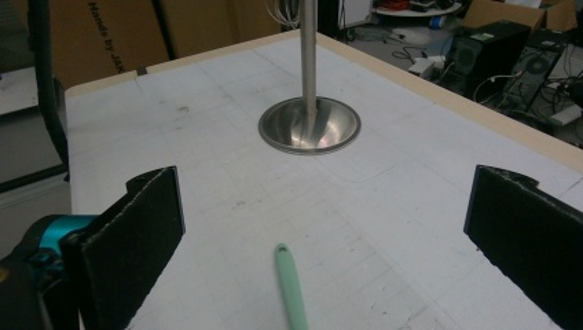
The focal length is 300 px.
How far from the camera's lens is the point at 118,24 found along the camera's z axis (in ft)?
5.207

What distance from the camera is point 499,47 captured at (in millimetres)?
1413

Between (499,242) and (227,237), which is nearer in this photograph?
(499,242)

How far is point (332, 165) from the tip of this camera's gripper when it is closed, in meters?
0.256

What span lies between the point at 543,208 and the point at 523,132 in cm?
44.9

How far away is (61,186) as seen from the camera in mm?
1242

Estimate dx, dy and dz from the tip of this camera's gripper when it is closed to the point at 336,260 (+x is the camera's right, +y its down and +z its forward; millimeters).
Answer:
(31, 80, 156)

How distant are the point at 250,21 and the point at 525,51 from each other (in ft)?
5.073

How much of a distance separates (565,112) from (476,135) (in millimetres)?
1439

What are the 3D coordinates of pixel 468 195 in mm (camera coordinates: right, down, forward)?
(189, 34, 318)

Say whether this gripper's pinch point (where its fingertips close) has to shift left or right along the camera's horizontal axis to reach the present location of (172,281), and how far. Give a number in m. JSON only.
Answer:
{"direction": "left", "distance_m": 0.113}

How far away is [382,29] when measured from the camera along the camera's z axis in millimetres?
2568

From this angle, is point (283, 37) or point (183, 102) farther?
point (283, 37)

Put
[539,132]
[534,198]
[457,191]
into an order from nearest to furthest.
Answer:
[534,198] → [457,191] → [539,132]

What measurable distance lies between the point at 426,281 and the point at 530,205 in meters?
0.210

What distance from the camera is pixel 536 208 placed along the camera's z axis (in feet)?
0.221

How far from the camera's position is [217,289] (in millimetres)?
253

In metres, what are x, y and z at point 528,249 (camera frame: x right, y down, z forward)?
(0.056, 0.020, 0.070)

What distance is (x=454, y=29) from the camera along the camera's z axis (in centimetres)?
250.1

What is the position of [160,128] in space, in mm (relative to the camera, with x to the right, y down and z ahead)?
(-196, -53, 445)

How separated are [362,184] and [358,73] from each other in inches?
11.35

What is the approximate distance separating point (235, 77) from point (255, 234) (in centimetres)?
36.0

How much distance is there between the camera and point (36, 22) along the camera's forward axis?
30.2cm

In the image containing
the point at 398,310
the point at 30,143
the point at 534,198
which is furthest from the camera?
the point at 30,143

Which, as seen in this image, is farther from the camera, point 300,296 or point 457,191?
point 457,191

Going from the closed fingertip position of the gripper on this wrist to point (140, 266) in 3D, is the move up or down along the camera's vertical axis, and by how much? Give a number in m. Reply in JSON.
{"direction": "down", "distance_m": 0.016}

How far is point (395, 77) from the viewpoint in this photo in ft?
1.834
